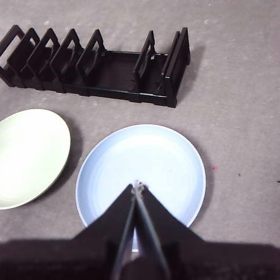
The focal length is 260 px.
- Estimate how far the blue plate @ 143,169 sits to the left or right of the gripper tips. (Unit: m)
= 0.008 to the right
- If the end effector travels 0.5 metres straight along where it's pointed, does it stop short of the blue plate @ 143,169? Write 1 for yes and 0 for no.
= 0
